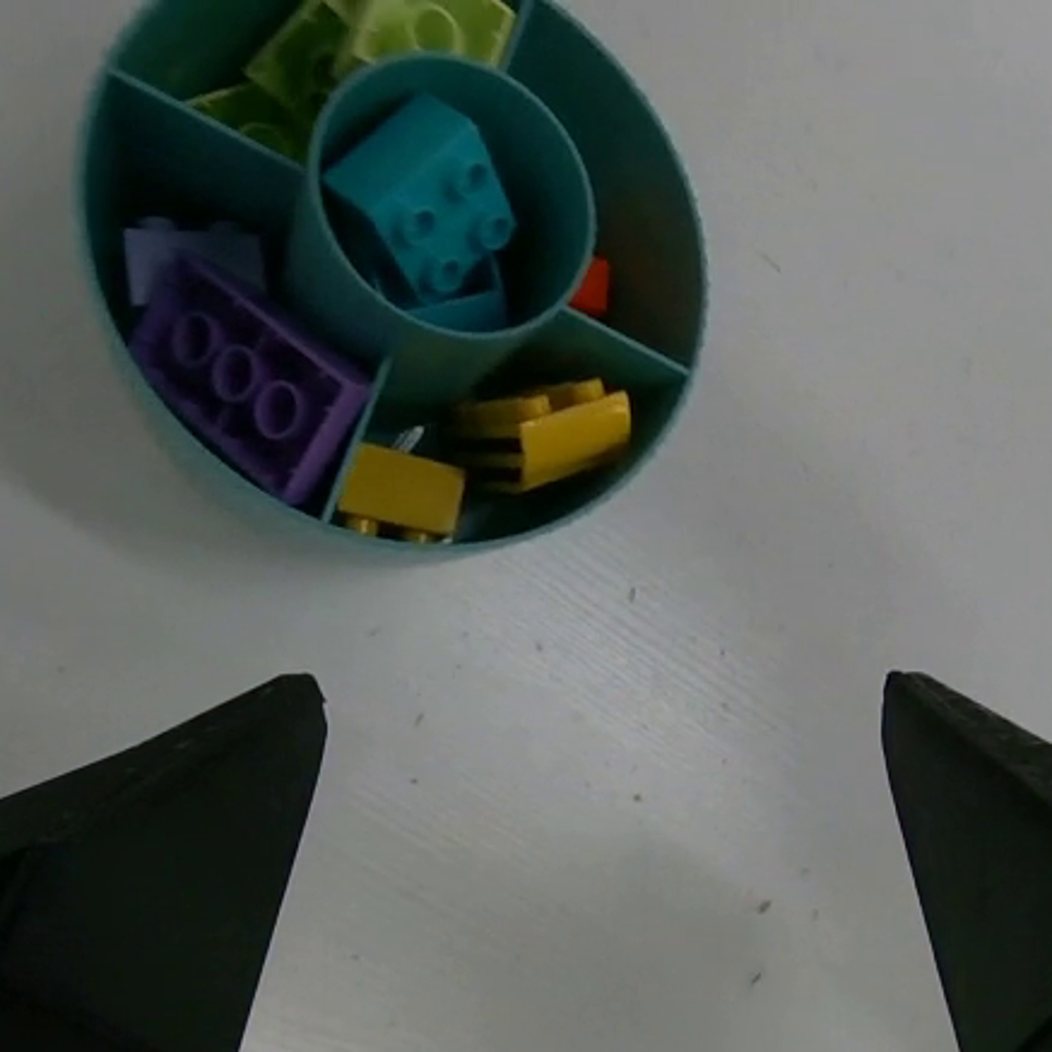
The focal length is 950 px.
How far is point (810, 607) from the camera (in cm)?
37.8
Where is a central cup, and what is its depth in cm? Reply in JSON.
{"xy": [441, 362], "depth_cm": 21.7}
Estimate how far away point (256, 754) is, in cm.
12.7
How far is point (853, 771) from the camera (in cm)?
38.2
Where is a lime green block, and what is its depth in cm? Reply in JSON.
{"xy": [244, 107], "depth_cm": 24.5}
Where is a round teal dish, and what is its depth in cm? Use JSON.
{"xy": [174, 155], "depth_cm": 21.5}
